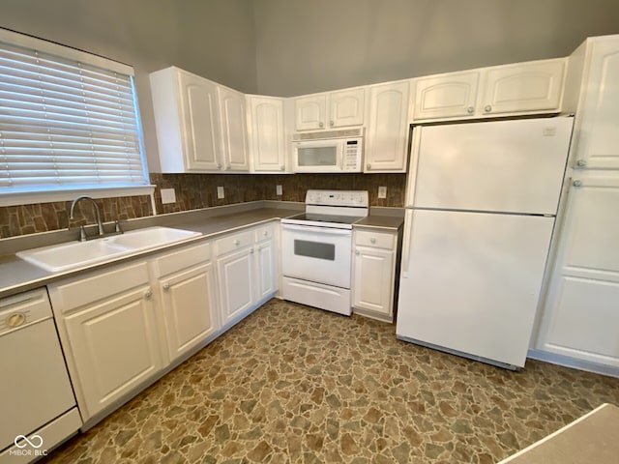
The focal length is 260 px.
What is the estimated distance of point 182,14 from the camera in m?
2.27

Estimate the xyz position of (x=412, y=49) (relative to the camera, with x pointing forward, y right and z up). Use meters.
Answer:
(2.46, 0.97, 1.72)

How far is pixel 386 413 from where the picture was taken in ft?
5.11

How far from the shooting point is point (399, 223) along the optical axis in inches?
94.9

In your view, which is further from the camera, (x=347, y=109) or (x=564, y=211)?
(x=347, y=109)

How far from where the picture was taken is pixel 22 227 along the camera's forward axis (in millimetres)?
1550

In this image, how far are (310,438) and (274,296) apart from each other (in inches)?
63.7

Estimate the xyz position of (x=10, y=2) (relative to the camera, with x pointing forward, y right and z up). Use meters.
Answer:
(1.43, -1.64, 1.26)

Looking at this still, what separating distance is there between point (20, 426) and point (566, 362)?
10.7 feet

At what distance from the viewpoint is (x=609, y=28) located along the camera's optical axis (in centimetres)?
194

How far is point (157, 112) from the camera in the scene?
2.12m

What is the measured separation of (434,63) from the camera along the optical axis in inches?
94.7

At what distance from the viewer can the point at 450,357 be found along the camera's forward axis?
202cm

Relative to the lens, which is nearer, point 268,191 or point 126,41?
point 126,41

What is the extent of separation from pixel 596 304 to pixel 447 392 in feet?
3.71

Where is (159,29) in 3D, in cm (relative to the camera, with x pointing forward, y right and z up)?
(211, -122, 164)

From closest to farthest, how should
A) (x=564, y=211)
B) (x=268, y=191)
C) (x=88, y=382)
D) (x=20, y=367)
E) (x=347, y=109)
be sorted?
(x=20, y=367) < (x=88, y=382) < (x=564, y=211) < (x=347, y=109) < (x=268, y=191)

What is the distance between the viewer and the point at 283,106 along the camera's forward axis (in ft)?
8.93

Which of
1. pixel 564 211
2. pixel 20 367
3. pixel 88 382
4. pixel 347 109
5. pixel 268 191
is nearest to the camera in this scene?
pixel 20 367

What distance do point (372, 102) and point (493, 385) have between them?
2366 mm

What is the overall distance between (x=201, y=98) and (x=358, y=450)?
266cm

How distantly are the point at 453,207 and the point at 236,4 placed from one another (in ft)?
10.1

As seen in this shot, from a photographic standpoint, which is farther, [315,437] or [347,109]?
[347,109]
